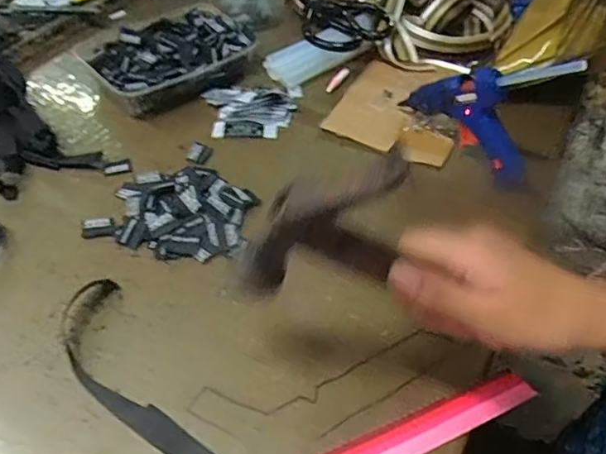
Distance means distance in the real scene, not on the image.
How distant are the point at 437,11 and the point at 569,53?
0.629 feet

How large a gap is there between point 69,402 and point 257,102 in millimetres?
328

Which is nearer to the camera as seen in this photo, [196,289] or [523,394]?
[523,394]

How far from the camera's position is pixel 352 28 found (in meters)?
0.609

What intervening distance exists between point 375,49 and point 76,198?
355 millimetres

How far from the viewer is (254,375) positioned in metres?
0.369

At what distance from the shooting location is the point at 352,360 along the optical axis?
383 mm

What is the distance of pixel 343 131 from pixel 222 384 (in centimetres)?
28.1

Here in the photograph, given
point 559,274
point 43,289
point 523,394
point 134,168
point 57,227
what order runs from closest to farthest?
point 559,274 < point 523,394 < point 43,289 < point 57,227 < point 134,168

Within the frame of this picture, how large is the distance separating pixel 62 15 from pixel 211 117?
0.860 ft

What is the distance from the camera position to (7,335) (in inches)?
15.10

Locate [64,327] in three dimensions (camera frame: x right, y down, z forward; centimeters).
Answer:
(-16.9, 7.1, 38.8)

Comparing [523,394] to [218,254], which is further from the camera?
[218,254]

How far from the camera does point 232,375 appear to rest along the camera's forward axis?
1.209 ft

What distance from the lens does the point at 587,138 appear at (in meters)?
0.611

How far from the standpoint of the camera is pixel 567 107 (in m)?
0.616

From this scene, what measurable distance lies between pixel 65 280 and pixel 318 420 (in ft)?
0.721

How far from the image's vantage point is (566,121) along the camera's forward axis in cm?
62.4

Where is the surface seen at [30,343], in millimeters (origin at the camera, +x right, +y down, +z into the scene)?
(-189, 81, 379)

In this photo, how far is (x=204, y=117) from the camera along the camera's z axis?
1.824 feet

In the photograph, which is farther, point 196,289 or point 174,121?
point 174,121

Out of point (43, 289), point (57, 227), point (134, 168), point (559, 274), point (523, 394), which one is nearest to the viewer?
point (559, 274)

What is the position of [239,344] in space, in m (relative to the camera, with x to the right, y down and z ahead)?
(-0.045, 0.083, 0.384)
